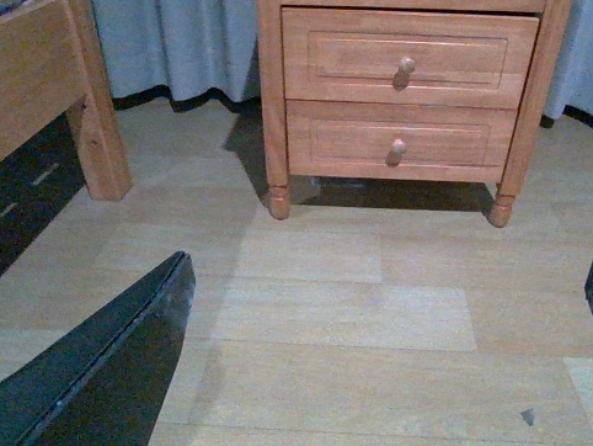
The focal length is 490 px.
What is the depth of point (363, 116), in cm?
77.1
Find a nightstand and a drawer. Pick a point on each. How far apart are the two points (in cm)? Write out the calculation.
Nightstand: pixel (411, 28), depth ~ 69.7 cm
Drawer: pixel (351, 56), depth ~ 72.1 cm
Gap across the image ~ 9.2 cm
Depth gap = 72.1 - 69.7 = 2.4 cm
Total distance = sqrt(gap across the image**2 + depth gap**2) = sqrt(9.2**2 + 2.4**2) = 9.5 cm
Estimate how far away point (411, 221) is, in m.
0.93
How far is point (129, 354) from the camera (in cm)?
7.6
